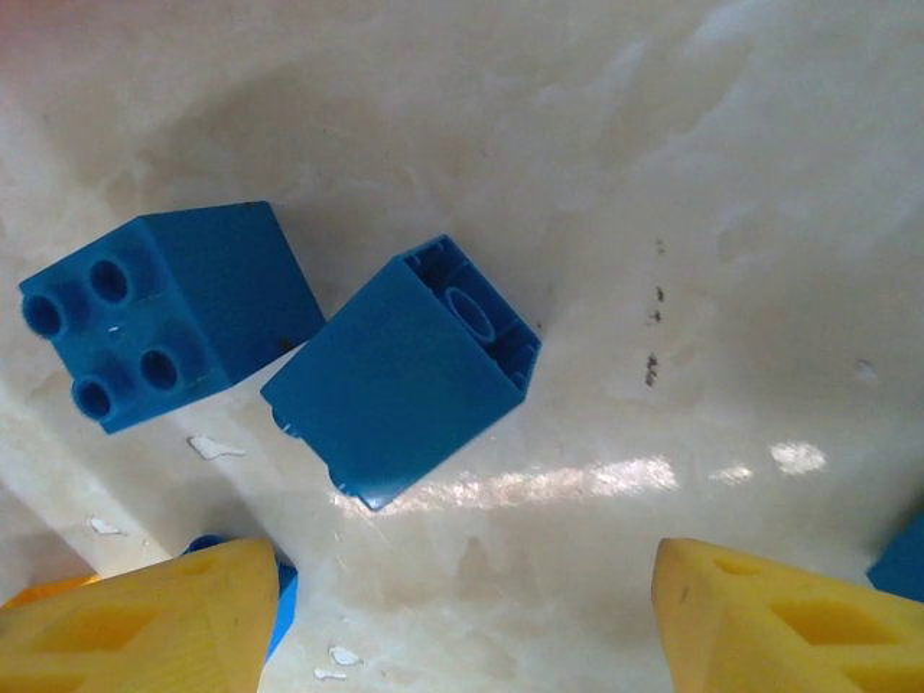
<question>the blue lego seen at <178, 303>, width
In m, please. A rough figure will do.</question>
<answer>0.03</answer>
<question>Estimate the actual length of the blue lego seen at <178, 303>. In m, please. A rough figure will do.</question>
<answer>0.05</answer>
